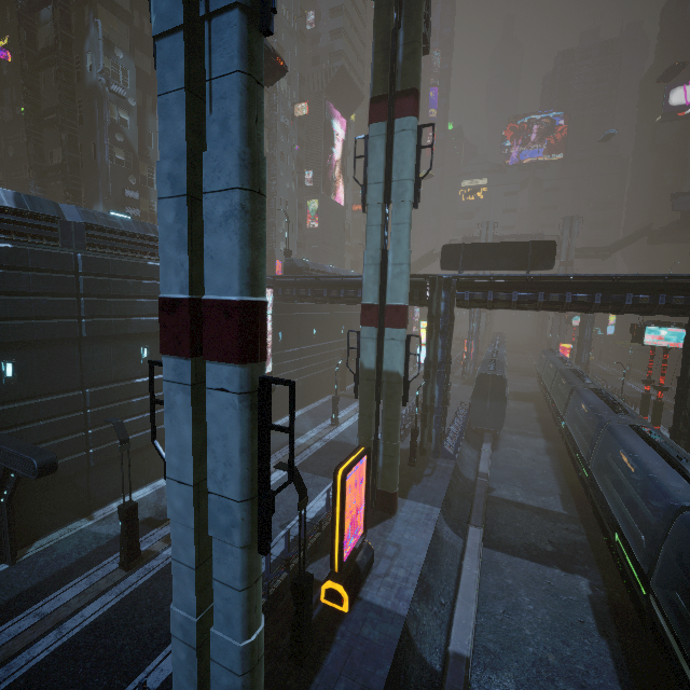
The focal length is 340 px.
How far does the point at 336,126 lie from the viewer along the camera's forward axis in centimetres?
6175

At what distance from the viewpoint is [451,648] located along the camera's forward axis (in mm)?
10766

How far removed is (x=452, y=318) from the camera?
79.5 feet

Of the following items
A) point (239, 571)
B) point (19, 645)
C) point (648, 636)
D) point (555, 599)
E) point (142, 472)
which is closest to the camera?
point (239, 571)

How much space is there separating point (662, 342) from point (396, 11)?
2631 centimetres

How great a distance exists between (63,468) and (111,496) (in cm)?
317

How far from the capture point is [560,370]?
1286 inches

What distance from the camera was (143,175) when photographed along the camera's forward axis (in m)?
30.0

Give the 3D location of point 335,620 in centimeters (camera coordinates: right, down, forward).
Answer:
(-30, 893, 1119)

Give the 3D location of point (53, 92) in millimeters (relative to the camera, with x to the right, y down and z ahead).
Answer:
(-22691, -19671, 26844)

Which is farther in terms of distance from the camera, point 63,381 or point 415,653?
point 63,381

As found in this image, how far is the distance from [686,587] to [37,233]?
83.8 ft

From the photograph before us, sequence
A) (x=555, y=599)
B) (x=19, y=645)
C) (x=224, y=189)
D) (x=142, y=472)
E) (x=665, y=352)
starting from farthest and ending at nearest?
1. (x=665, y=352)
2. (x=142, y=472)
3. (x=555, y=599)
4. (x=19, y=645)
5. (x=224, y=189)

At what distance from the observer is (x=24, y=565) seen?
42.6 ft

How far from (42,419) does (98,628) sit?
827 cm

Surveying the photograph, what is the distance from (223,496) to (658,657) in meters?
15.6

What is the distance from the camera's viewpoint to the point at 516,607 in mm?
13172

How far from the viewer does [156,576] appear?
41.7 ft

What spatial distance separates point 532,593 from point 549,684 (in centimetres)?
358

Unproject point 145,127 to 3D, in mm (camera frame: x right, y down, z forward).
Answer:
(-17200, -18684, 29672)

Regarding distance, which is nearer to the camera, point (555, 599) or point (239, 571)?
point (239, 571)

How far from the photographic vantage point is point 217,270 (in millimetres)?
5910

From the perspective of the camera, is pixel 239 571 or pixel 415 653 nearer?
pixel 239 571
